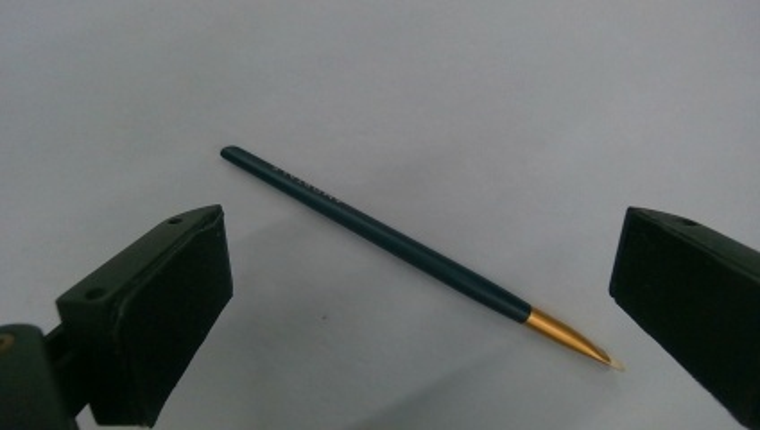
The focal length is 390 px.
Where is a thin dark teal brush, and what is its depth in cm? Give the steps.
Location: (395, 240)
Endpoints: (225, 147), (618, 366)
Size in the image = sqrt((618 - 225)^2 + (366 - 147)^2) = 450 px
True size ≈ 15.7 cm
Depth = focal length * true size / size in the image = 390 * 15.7 / 450 = 13.6 cm
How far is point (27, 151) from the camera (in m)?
0.113
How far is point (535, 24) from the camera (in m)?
0.134
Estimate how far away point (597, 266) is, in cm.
14.0
